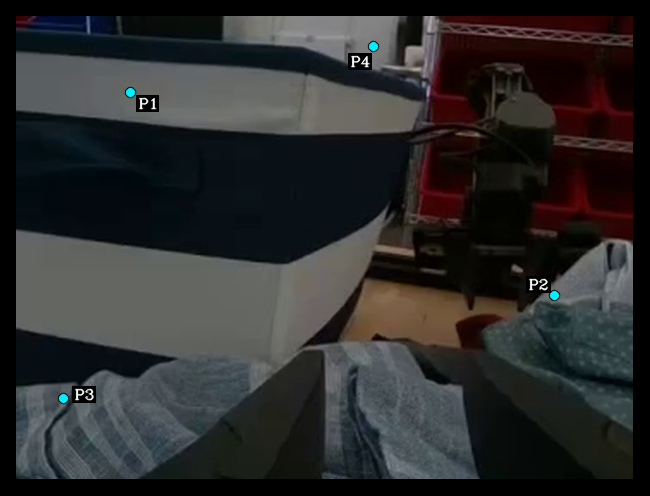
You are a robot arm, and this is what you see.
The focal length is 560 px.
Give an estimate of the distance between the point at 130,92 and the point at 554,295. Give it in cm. distance from the point at 130,92 to the point at 554,295 is roughly 40.4 cm
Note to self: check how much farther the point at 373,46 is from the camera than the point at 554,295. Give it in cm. Relative to the point at 554,295, the point at 373,46 is further back by 334.9 cm.
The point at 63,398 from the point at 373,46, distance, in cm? The distance separating the point at 63,398 and the point at 373,46 is roughly 390.8 cm.
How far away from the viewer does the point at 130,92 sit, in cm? The point at 130,92 has a depth from the camera of 26.3 cm.
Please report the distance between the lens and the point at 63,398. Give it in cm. The distance from the camera to the point at 63,398 comes out to 24.5 cm.
